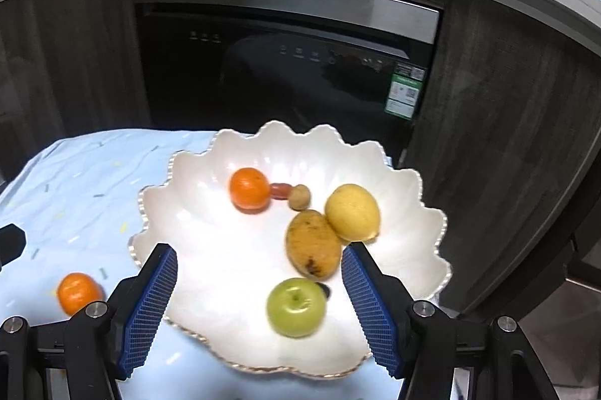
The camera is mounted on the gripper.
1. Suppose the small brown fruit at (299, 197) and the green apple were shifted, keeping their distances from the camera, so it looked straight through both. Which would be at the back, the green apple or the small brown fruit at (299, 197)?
The small brown fruit
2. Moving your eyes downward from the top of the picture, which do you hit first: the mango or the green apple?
The mango
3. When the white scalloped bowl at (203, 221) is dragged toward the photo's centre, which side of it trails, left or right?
Left
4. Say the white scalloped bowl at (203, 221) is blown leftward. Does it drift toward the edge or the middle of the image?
The edge
